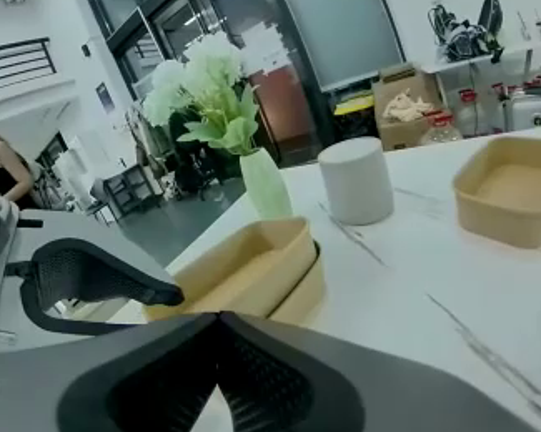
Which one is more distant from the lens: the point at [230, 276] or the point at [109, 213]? point at [109, 213]
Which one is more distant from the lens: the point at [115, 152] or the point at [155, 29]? point at [115, 152]
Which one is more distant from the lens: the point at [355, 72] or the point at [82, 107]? point at [82, 107]
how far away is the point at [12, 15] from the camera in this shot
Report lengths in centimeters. 209
